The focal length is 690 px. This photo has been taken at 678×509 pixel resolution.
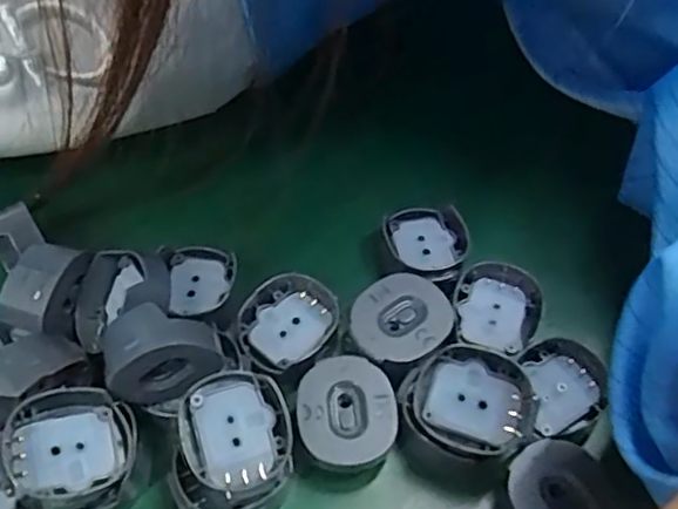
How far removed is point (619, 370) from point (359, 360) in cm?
7.1

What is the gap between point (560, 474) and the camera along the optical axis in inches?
6.43

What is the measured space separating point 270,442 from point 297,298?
0.047 metres

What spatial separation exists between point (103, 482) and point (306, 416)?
49 mm

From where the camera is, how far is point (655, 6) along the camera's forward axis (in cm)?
17.7

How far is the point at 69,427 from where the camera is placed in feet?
0.531

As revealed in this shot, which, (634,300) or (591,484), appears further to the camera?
(591,484)

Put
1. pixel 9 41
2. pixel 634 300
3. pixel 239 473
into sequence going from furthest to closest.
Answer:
pixel 9 41
pixel 239 473
pixel 634 300

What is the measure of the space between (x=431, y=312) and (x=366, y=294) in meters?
0.018

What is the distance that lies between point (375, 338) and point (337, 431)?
2.7cm

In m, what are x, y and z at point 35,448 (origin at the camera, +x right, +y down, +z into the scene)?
(-0.069, 0.044, 0.157)

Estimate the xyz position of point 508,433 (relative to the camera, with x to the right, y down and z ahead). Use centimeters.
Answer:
(4.1, 4.3, 16.6)

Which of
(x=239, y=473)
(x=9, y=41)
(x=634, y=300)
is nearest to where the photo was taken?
(x=634, y=300)

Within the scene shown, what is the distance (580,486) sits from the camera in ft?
0.530

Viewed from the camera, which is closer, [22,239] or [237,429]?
[237,429]

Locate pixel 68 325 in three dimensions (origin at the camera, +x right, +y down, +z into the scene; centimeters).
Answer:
(-7.3, 1.9, 18.7)

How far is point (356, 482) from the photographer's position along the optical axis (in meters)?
0.176

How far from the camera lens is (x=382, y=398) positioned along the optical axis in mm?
173

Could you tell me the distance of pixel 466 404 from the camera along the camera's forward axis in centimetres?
16.9

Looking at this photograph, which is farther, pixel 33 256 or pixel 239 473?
pixel 33 256

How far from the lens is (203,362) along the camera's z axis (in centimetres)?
16.4

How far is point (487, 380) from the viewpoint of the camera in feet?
0.557
